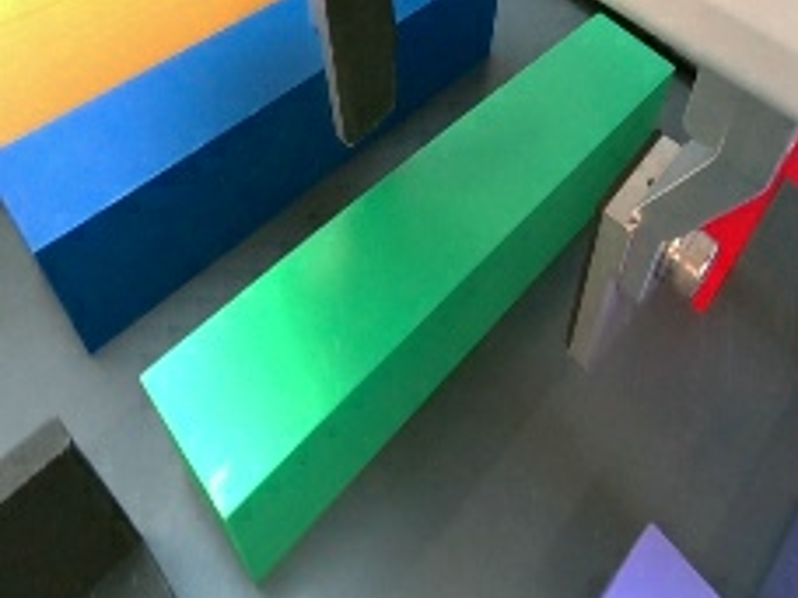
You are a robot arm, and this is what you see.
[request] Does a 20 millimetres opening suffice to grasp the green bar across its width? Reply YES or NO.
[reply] NO
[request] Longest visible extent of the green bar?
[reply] 198 millimetres
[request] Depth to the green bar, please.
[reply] 132 millimetres
